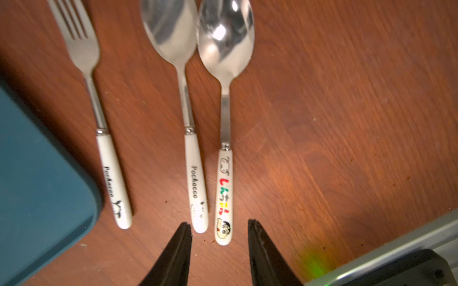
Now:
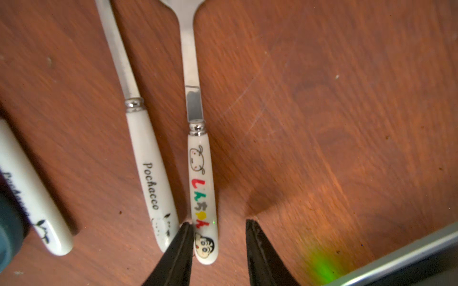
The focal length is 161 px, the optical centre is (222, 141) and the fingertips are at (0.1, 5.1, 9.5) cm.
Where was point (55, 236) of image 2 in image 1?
[124, 214]
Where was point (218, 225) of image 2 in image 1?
[233, 215]
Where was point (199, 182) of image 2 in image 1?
[225, 181]
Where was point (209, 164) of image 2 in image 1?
[231, 169]
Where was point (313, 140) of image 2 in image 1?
[301, 159]
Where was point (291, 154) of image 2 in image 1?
[286, 167]
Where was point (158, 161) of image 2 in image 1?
[200, 166]
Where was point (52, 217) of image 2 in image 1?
[124, 200]
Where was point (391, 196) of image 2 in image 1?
[360, 204]
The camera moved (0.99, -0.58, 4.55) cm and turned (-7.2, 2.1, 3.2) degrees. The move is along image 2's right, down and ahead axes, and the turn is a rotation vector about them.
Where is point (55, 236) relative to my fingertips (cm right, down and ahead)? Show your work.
Same point in image 1: (124, 214)
Lens distortion: small
Corrected for the turn = (124, 214) rotated by (7.2, -2.1, -3.2) degrees = (124, 197)
Disparity in x = 124 - 55 = 69 px
Pixels from centre = 124 - 222 = -98 px
Depth = (focal length * move right - pixels from centre * move ahead) / disparity = (161 * 0.99 - (-98) * 4.55) / 69 = (159.39 - (-445.9)) / 69 = 605.29 / 69 = 8.8 cm
Right of the camera ~ -9.2 cm
Down from the camera ~ 4.9 cm
Offset = (right, down, depth) - fingertips = (-9.2, 4.9, 8.8) - (0.1, 5.1, 9.5) = (-9.3, -0.2, -0.7) cm
If I closed now, would that point be between the fingertips? no
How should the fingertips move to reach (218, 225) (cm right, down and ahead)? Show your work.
Same point in image 1: (233, 215)
Lens distortion: small
Corrected for the turn = (233, 215) rotated by (7.2, -2.1, -3.2) degrees = (230, 191)
Disparity in y = 191 - 225 = -34 px
Pixels from centre = 191 - 141 = 50 px
Depth = (focal length * move down - pixels from centre * move ahead) / disparity = (161 * (-0.58) - 50 * 4.55) / (-34) = (-93.38 - 227.5) / (-34) = -320.88 / (-34) = 9.4 cm
Right of the camera ~ -0.3 cm
Down from the camera ~ 4.6 cm
Offset = (right, down, depth) - fingertips = (-0.3, 4.6, 9.4) - (0.1, 5.1, 9.5) = (-0.4, -0.5, -0.1) cm
If I closed now, would that point be between the fingertips? yes
